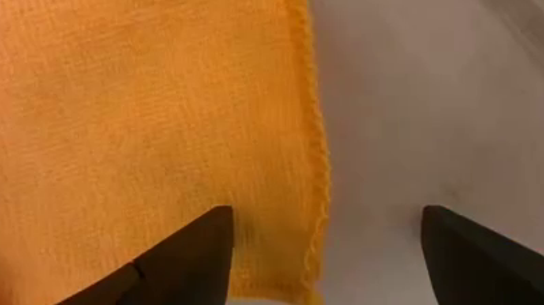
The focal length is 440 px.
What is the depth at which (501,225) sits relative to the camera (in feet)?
0.355

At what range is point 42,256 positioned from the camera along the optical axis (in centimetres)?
12.5

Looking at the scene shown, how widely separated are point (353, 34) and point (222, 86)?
0.113 ft

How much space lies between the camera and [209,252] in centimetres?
8.3

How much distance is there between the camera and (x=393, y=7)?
10.3 cm

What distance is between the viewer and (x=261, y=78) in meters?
0.110

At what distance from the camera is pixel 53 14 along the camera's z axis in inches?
4.42

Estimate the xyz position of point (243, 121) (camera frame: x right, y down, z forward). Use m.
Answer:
(-0.007, -0.008, 0.111)

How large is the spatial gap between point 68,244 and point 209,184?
4.3cm

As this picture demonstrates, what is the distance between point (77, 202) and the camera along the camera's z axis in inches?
4.76

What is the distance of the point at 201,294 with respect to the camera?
0.262 ft

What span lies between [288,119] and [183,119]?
2.7 cm

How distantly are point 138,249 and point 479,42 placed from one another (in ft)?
0.331

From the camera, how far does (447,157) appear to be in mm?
107

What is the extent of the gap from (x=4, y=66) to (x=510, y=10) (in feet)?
0.412

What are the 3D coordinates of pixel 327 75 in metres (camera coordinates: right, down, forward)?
(0.014, -0.019, 0.108)

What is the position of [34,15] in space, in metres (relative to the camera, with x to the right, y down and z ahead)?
(-0.059, -0.034, 0.113)

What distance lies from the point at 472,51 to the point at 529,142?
0.086 feet
